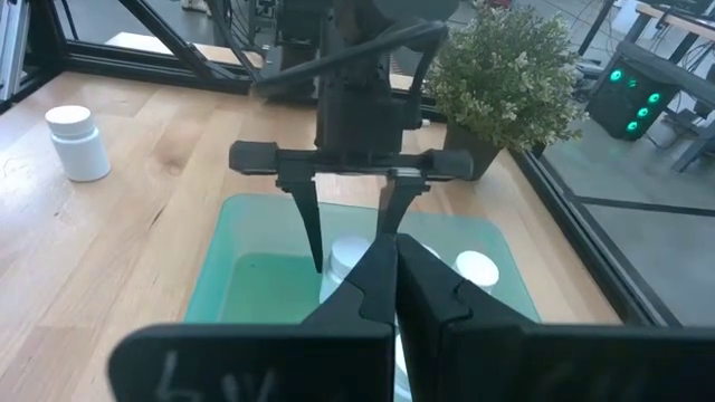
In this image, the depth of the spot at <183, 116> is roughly 51 cm.
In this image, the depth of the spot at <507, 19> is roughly 40 cm.
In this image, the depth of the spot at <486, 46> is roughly 40 cm.
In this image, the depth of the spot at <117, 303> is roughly 29 cm.
